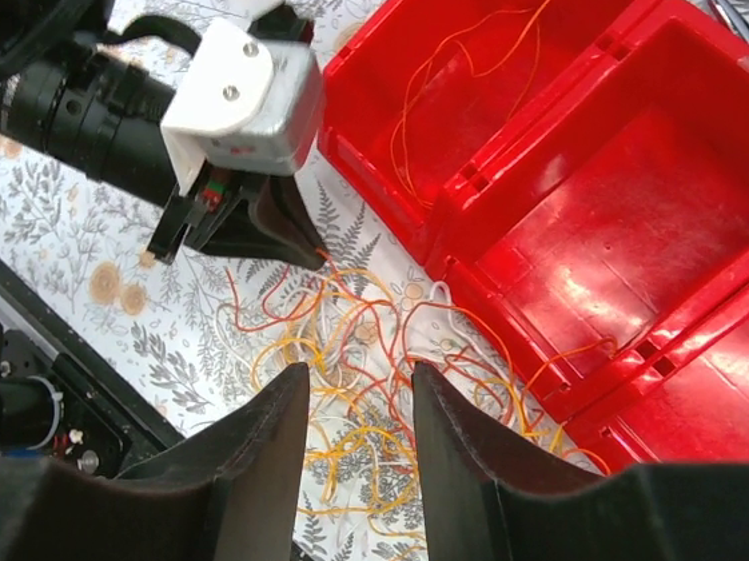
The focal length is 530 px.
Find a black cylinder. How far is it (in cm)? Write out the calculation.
Position in the image: (87, 108)
Opposite edges: (49, 155), (99, 52)
Size in pixels = √((99 - 49)² + (155 - 52)²) = 114 px
True size ≈ 5.1 cm
Depth = focal length × true size / size in pixels = 530 × 5.1 / 114 = 23.7 cm
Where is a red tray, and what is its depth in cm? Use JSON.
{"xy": [621, 210], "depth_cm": 31.2}
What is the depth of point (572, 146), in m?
0.288
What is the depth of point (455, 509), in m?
0.080
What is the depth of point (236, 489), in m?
0.068
